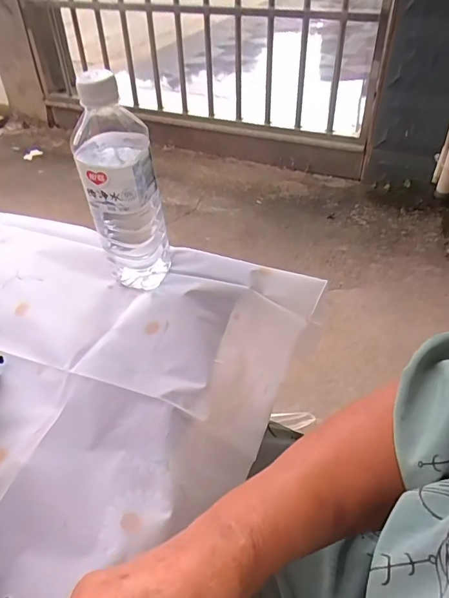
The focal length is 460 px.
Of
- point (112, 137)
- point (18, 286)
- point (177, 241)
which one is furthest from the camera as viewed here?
point (177, 241)

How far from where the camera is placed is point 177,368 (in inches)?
16.11

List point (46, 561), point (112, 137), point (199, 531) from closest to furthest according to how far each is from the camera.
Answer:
point (199, 531) → point (46, 561) → point (112, 137)

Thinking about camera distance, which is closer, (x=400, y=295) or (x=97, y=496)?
(x=97, y=496)

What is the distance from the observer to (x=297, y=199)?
1.577 m

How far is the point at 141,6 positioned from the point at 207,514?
77.67 inches

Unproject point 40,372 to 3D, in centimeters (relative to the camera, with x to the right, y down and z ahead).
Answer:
(-16.6, 6.6, 41.6)

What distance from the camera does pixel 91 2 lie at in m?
1.768

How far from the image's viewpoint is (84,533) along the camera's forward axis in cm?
31.2

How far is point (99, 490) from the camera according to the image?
33.4 cm

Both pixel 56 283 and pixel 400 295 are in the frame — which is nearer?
pixel 56 283

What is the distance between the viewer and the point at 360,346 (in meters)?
1.098

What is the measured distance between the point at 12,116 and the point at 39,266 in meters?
2.017

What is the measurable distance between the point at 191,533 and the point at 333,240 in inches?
49.85

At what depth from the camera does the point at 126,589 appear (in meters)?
0.209

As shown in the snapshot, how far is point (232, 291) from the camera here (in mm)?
475

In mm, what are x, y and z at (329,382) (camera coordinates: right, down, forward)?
(232, 185, 1021)

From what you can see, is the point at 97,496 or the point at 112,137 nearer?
the point at 97,496

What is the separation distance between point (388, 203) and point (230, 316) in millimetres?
1224

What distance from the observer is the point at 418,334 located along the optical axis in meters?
1.126

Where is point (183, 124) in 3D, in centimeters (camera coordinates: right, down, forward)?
(-16.3, -69.2, 182.7)

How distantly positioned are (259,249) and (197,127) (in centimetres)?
68.7

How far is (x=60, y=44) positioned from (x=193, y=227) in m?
1.199
